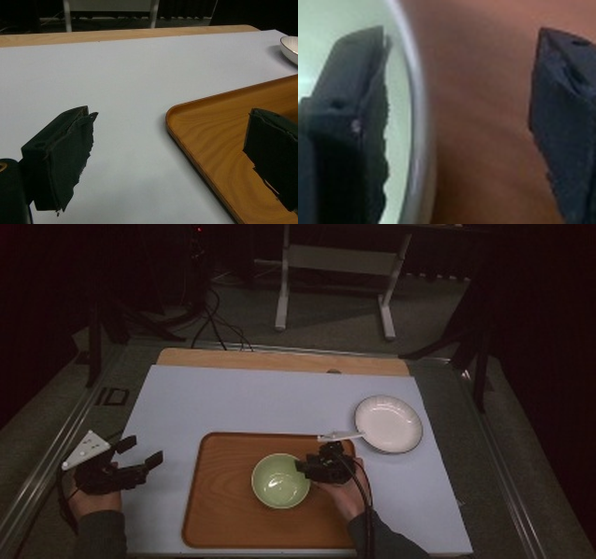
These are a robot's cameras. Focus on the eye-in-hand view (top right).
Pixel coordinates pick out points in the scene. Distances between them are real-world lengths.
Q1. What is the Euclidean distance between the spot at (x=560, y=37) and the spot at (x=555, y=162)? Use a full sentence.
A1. The segment joining the spot at (x=560, y=37) and the spot at (x=555, y=162) has a length of 2.5 cm.

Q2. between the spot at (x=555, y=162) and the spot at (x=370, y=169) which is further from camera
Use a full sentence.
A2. Comparing how far the spot at (x=555, y=162) and the spot at (x=370, y=169) are from the camera, the farther is the spot at (x=555, y=162).

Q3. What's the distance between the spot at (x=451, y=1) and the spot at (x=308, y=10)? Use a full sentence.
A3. The straight-line distance between the spot at (x=451, y=1) and the spot at (x=308, y=10) is 4.8 cm.

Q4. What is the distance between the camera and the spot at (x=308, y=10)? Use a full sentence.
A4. From the lens, the spot at (x=308, y=10) is about 15.1 cm away.

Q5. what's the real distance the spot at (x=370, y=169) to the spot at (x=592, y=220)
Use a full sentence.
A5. Measured in 3D, the distance from the spot at (x=370, y=169) to the spot at (x=592, y=220) is 3.6 cm.

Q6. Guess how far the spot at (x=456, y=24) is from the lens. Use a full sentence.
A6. Along the camera's viewing axis, the spot at (x=456, y=24) is 16.5 cm out.

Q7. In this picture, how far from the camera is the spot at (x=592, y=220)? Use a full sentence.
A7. In camera coordinates, the spot at (x=592, y=220) has a depth of 8.3 cm.

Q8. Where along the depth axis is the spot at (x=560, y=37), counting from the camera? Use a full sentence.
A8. Looking through the camera, the spot at (x=560, y=37) is about 10.2 cm away.

